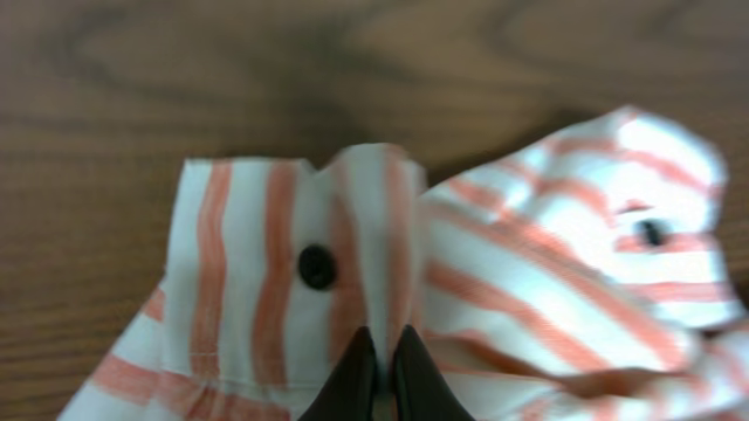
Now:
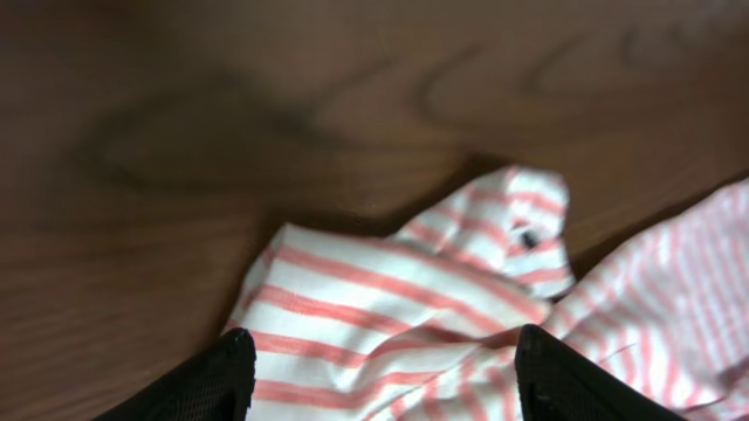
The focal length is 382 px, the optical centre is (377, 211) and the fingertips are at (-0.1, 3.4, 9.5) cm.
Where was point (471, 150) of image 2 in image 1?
[556, 99]
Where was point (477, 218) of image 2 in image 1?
[564, 174]
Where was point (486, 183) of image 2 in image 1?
[581, 130]
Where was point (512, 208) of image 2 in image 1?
[624, 173]
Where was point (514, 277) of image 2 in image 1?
[624, 286]
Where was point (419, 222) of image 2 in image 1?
[470, 177]
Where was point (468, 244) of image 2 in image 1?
[547, 217]
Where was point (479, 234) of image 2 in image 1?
[566, 201]
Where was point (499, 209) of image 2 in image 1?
[601, 166]
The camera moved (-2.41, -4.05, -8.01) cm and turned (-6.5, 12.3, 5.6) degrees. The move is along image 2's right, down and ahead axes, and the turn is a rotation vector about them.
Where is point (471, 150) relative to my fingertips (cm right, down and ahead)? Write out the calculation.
In image 1: (556, 99)
Lens distortion: small
Corrected for the turn = (556, 99) rotated by (6.5, -12.3, -5.6) degrees = (456, 47)
Shift in y = 47 − 150 = -103 px
Pixels from centre = 47 − 211 = -164 px
Depth = (focal length × move down − pixels from centre × move ahead) ÷ shift = (382 × (-4.05) − (-164) × (-8.01)) ÷ (-103) = (-1547.1 − 1313.64) ÷ (-103) = -2860.74 ÷ (-103) = 27.8 cm
Right of the camera = (x − centre x) × depth ÷ focal length = (471 − 377) × 27.8 ÷ 382 = 6.8 cm
Down from the camera = (y − centre y) × depth ÷ focal length = (150 − 211) × 27.8 ÷ 382 = -4.4 cm
From the fingertips = (right, down, depth) − fingertips = (6.8, -4.4, 27.8) − (-0.1, 3.4, 9.5) = (6.9, -7.8, 18.3) cm
Between the fingers? no
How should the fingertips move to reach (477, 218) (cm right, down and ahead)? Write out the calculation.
In image 1: (564, 174)
Lens distortion: small
Corrected for the turn = (564, 174) rotated by (6.5, -12.3, -5.6) degrees = (467, 121)
Shift in y = 121 − 218 = -97 px
Pixels from centre = 121 − 211 = -90 px
Depth = (focal length × move down − pixels from centre × move ahead) ÷ shift = (382 × (-4.05) − (-90) × (-8.01)) ÷ (-97) = (-1547.1 − 720.9) ÷ (-97) = -2268 ÷ (-97) = 23.4 cm
Right of the camera = (x − centre x) × depth ÷ focal length = (477 − 377) × 23.4 ÷ 382 = 6.1 cm
Down from the camera = (y − centre y) × depth ÷ focal length = (218 − 211) × 23.4 ÷ 382 = 0.4 cm
From the fingertips = (right, down, depth) − fingertips = (6.1, 0.4, 23.4) − (-0.1, 3.4, 9.5) = (6.2, -3.0, 13.9) cm
Between the fingers? no
